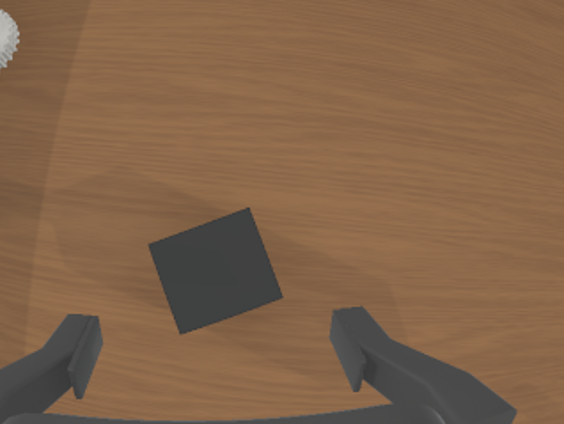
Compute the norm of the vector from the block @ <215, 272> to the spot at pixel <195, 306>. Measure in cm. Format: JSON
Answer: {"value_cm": 1.4}
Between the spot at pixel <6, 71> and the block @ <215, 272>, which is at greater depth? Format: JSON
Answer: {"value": "spot at pixel <6, 71>"}
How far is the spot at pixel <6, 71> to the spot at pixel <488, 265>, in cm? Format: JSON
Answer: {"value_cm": 29.5}
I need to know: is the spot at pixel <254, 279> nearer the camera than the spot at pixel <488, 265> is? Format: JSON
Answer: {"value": true}
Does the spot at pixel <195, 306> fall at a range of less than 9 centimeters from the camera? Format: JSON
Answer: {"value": false}
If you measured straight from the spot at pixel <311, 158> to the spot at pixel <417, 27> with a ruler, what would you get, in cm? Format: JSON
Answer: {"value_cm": 11.1}
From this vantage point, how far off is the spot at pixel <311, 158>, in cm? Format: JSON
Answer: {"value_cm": 19.7}
